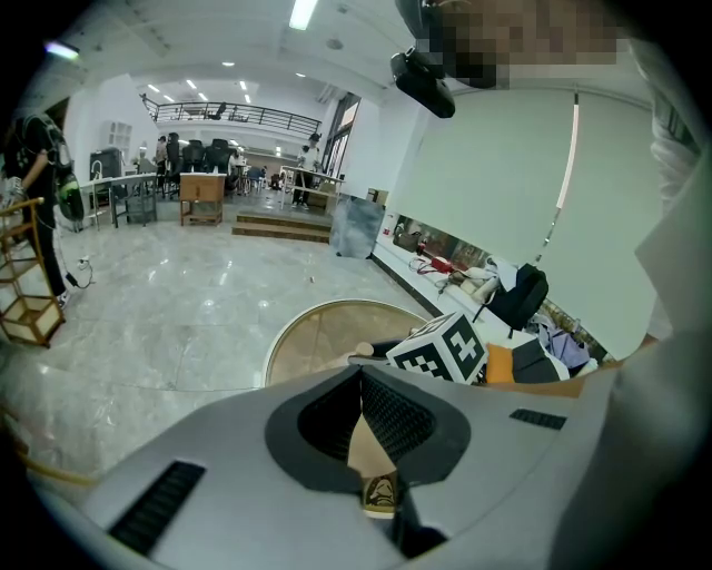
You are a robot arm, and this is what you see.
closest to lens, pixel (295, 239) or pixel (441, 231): Pixel (441, 231)
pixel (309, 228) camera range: 2.6 meters
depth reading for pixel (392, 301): 1.6 meters
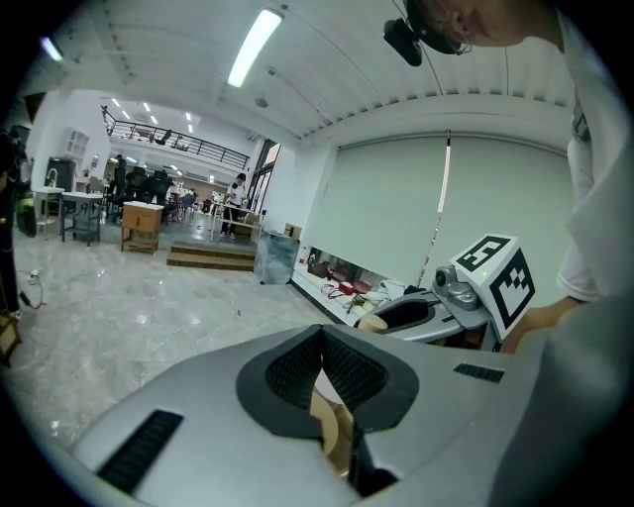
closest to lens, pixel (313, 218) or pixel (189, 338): Pixel (189, 338)
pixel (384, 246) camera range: 1.6 meters
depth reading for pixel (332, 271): 2.1 meters
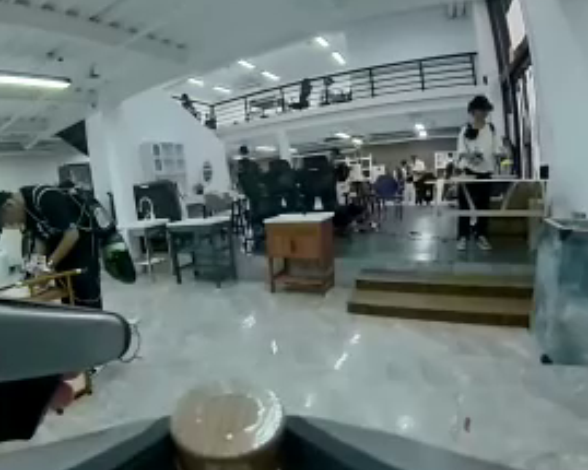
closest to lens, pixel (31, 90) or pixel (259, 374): Pixel (259, 374)
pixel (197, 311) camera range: 2.9 meters
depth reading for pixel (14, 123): 4.1 meters
